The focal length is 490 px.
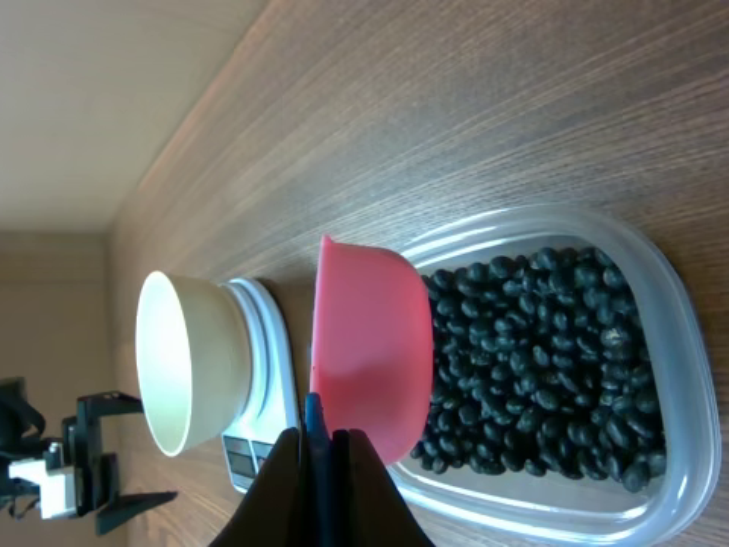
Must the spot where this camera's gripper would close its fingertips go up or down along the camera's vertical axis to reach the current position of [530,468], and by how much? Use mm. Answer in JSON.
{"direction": "down", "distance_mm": 48}

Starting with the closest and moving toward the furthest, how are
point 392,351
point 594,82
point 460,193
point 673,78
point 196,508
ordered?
point 392,351 < point 673,78 < point 594,82 < point 460,193 < point 196,508

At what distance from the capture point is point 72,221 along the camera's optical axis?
3.248ft

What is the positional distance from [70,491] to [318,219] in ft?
1.15

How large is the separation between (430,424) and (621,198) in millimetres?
134

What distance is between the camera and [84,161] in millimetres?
738

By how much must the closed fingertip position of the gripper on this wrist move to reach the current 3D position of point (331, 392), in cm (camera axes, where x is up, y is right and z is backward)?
(0.5, -0.1, -3.0)

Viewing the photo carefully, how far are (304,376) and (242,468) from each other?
15.1 cm

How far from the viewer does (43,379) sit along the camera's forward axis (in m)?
1.00

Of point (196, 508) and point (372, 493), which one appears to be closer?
point (372, 493)

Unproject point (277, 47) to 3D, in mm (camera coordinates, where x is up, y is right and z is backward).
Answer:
(210, -82, -451)

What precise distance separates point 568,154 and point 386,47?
0.521 feet

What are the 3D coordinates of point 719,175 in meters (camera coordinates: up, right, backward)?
(0.037, 0.135, -0.197)

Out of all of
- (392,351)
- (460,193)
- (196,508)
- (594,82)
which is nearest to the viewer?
(392,351)

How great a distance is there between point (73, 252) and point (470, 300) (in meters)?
1.10

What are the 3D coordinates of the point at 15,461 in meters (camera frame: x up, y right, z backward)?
(-0.193, -0.358, -0.476)

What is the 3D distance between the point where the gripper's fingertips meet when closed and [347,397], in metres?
0.03

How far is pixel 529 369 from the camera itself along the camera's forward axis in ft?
0.71

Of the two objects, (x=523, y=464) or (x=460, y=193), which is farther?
(x=460, y=193)

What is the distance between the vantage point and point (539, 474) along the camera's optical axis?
0.698 feet

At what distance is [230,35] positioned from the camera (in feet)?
1.67

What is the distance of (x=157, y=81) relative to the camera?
0.57 metres

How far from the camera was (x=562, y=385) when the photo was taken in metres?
0.21

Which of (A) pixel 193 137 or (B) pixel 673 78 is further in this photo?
(A) pixel 193 137

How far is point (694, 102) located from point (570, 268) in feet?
0.27

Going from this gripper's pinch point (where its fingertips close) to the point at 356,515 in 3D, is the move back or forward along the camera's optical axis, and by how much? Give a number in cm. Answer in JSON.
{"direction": "back", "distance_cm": 3.2}

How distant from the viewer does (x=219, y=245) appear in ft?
1.89
